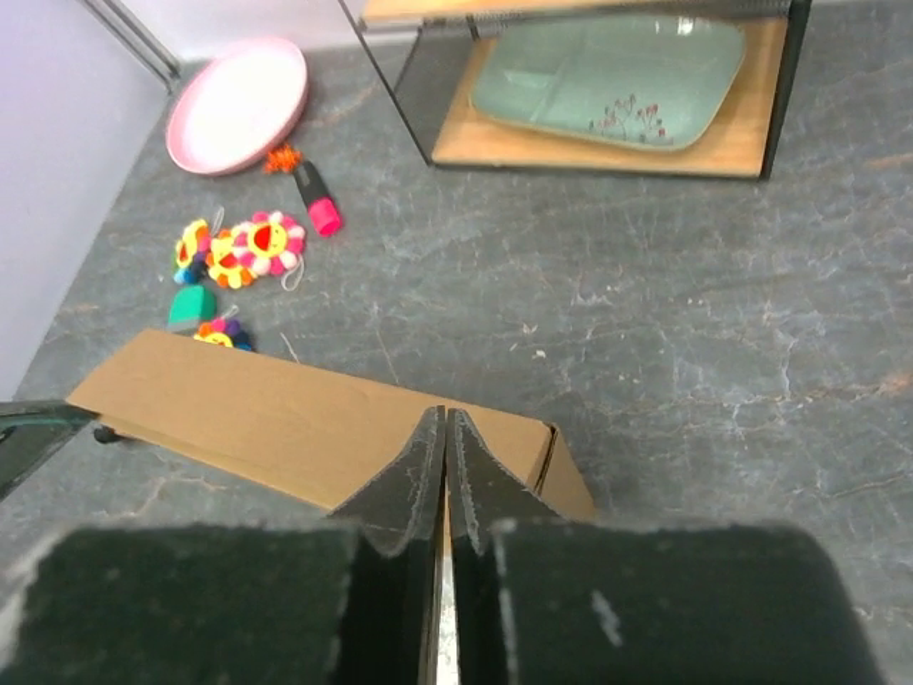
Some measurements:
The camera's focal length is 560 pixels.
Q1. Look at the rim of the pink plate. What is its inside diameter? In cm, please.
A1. 18.5 centimeters

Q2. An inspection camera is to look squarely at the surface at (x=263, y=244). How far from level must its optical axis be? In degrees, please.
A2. 65 deg

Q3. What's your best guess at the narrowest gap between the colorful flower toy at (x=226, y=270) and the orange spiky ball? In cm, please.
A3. 8.5 centimeters

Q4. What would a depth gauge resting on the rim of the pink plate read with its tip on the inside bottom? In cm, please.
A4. 2.2 centimeters

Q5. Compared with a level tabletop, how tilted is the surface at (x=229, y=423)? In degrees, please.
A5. 12 deg

